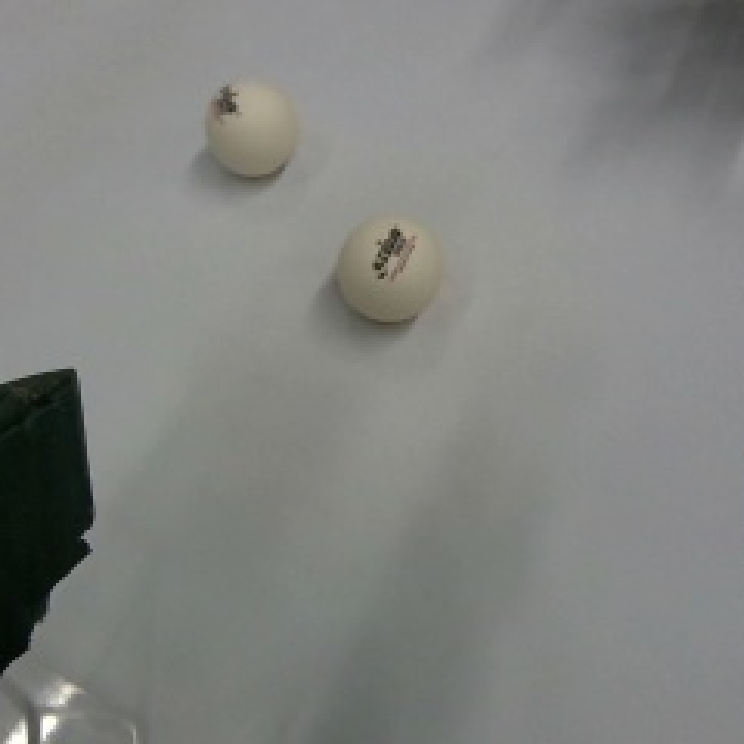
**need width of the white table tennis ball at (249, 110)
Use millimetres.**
38 mm

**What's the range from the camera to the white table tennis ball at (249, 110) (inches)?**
11.0 in

